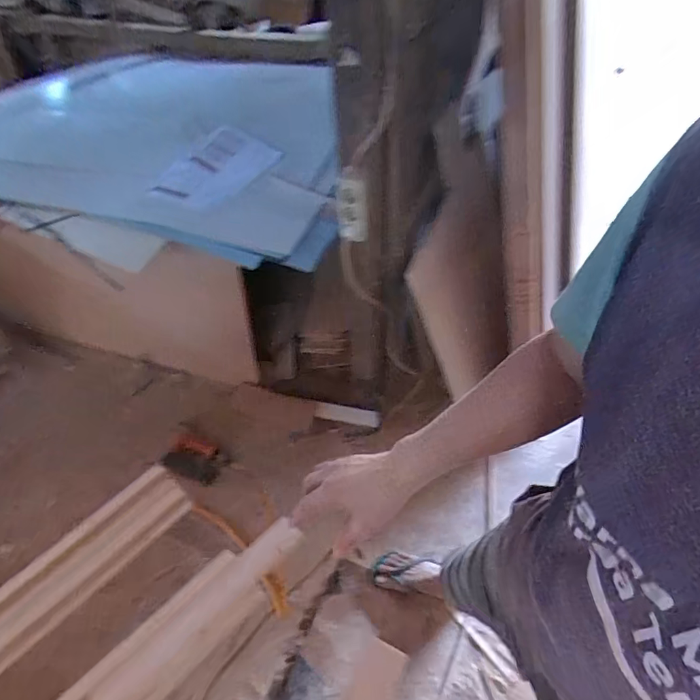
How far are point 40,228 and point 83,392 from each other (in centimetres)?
87.1

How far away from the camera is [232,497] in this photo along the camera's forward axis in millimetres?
1545

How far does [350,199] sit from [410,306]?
51.5 cm

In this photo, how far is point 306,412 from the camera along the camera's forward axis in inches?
72.28

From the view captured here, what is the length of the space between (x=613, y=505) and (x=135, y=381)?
2.055m

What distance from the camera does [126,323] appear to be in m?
1.753

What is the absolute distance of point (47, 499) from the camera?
190.5cm

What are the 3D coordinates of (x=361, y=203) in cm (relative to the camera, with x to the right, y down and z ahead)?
(2.6, -33.6, 104.4)

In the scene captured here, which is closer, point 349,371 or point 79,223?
point 79,223

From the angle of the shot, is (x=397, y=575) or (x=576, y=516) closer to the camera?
(x=576, y=516)

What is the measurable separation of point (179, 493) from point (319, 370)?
106.5 cm

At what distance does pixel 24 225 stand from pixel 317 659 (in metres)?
1.567

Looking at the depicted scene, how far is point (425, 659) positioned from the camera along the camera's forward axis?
1.193 meters

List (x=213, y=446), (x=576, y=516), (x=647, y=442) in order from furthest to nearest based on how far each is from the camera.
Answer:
(x=213, y=446) → (x=576, y=516) → (x=647, y=442)

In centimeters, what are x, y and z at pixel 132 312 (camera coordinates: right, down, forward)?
(-82.0, -14.2, 171.3)

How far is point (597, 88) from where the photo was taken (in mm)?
1254

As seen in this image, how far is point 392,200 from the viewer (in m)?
1.072

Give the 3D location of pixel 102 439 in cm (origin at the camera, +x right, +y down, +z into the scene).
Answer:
(-109.8, 39.7, 202.4)

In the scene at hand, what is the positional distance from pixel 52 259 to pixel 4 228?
0.165m

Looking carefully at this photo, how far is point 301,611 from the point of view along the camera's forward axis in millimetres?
1292

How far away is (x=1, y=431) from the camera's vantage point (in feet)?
6.114

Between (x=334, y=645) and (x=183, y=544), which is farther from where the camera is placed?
(x=183, y=544)

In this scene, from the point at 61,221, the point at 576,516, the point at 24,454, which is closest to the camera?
the point at 576,516
